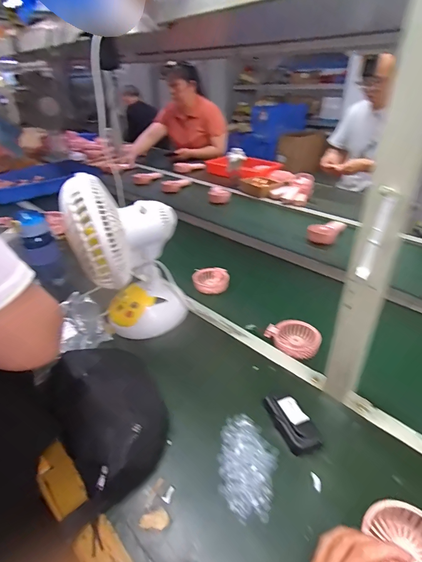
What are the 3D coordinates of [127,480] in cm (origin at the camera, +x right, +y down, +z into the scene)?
(-11.1, 26.3, 43.4)

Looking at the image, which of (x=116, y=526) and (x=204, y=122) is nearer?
(x=116, y=526)

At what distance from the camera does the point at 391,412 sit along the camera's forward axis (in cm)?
53.0

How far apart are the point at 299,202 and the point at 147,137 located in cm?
121.2

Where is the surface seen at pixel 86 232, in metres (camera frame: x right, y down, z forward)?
(-0.196, -0.077, 0.519)

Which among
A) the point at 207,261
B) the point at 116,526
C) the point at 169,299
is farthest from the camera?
the point at 207,261

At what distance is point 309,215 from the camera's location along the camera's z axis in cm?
141.8

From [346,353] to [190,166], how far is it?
1.592 meters

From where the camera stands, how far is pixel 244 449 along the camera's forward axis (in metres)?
0.468

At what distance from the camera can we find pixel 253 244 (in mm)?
1195

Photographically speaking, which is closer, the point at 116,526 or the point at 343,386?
the point at 116,526

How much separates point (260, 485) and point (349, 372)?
0.695ft

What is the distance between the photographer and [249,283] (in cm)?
115.0

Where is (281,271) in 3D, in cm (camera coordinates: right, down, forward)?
(25.2, -3.3, 117.7)

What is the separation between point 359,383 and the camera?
21.73 inches

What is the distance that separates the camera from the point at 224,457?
18.38 inches

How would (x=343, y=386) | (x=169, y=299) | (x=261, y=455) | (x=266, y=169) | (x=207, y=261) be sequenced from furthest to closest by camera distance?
(x=266, y=169) → (x=207, y=261) → (x=169, y=299) → (x=343, y=386) → (x=261, y=455)

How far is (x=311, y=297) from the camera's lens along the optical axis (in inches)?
48.59

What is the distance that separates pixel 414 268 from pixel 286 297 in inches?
17.58

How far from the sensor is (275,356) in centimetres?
63.4

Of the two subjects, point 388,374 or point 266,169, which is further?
point 266,169

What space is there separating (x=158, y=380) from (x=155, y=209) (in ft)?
1.005

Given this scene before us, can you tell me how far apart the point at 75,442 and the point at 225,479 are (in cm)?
21.0
